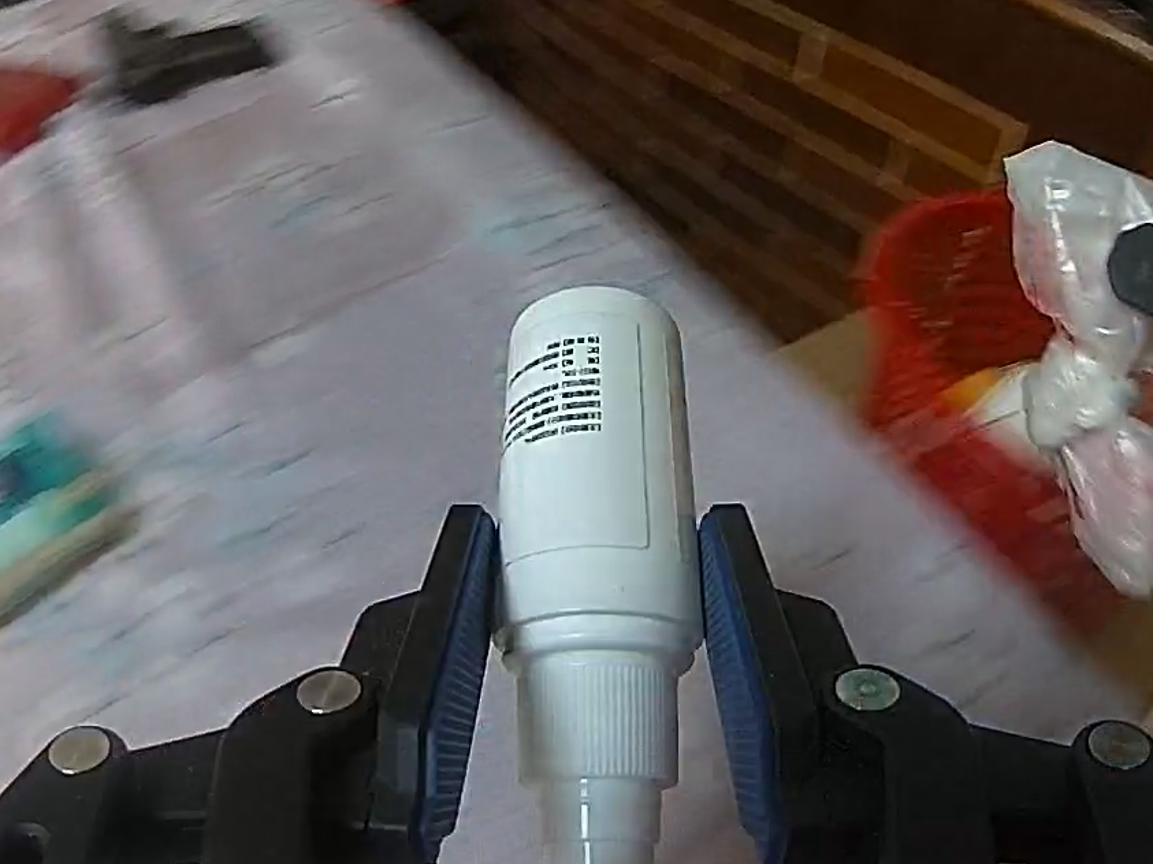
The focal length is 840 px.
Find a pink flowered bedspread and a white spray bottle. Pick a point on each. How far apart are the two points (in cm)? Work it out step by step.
Pink flowered bedspread: at (276, 279), depth: about 34.9 cm
White spray bottle: at (594, 457), depth: about 11.7 cm
Gap across the image: about 14.4 cm
Depth gap = 34.9 - 11.7 = 23.2 cm
Total distance = sqrt(gap across the image^2 + depth gap^2) = sqrt(14.4^2 + 23.2^2) = 27.3 cm
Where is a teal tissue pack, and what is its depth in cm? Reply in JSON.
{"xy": [17, 511], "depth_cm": 21.9}
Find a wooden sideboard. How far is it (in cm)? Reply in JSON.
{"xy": [810, 47], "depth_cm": 73.2}
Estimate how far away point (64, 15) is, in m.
0.57
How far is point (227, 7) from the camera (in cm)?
57.6
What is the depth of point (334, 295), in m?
0.34
